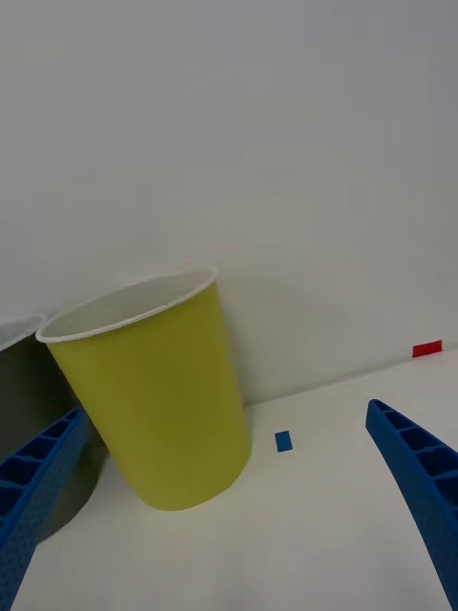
depth of the gray bin at column 25, row 377
In cm, please.
Approximately 39.7 cm

depth of the light green bin at column 157, row 401
In cm, please.
Approximately 36.0 cm

depth of point column 279, row 479
In cm, please.
Approximately 42.0 cm

depth of point column 416, row 166
In cm, please.
Approximately 48.8 cm

depth of point column 425, row 18
In cm, please.
Approximately 43.9 cm

depth of point column 312, row 39
In cm, please.
Approximately 43.7 cm

Compute the depth of point column 438, row 533 in camera coordinates. In cm, please.
Approximately 9.4 cm

Kindly provide the distance between point column 321, row 7 and the gray bin at column 25, row 377. In cm, please.
Approximately 53.2 cm

